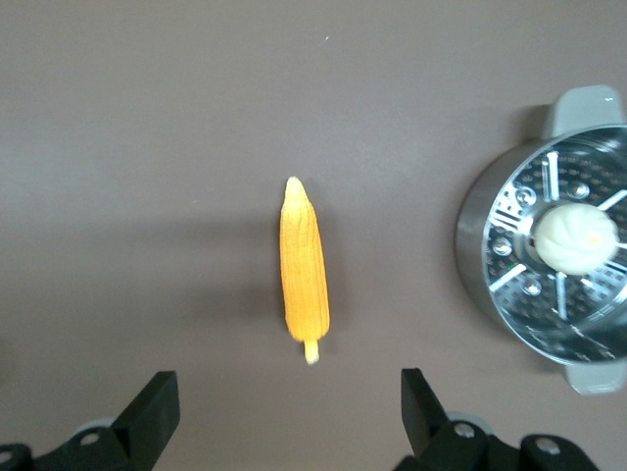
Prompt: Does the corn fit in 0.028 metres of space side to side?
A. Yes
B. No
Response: B. No

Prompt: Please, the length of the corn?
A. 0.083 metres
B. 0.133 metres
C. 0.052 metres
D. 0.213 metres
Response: D. 0.213 metres

